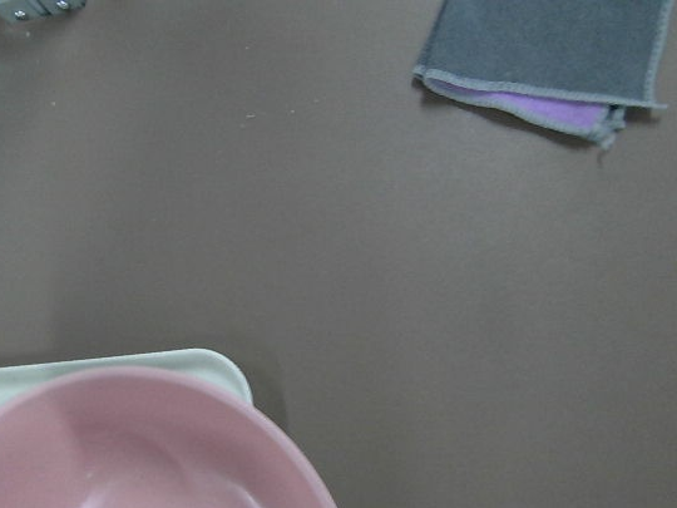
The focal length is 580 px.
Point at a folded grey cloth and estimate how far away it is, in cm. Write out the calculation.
Position in the image: (544, 52)
Edge pixels: (413, 75), (656, 75)
Size in the image = 656 - 413 = 243 px
Actual size ≈ 13.7 cm
Depth = focal length × actual size / size in the image = 580 × 13.7 / 243 = 32.7 cm
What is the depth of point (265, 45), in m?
0.383
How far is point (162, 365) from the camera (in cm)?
35.3
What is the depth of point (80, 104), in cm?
40.2
